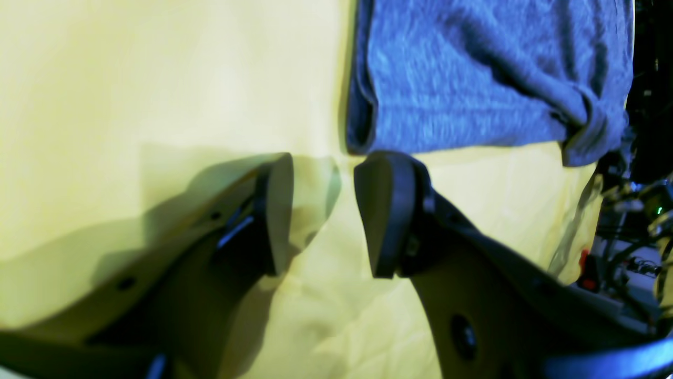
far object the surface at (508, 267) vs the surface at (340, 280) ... surface at (340, 280)
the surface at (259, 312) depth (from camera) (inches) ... 5.1
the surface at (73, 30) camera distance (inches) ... 2.9
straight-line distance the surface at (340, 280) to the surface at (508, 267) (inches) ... 4.3
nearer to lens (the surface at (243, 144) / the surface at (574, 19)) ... surface at (243, 144)
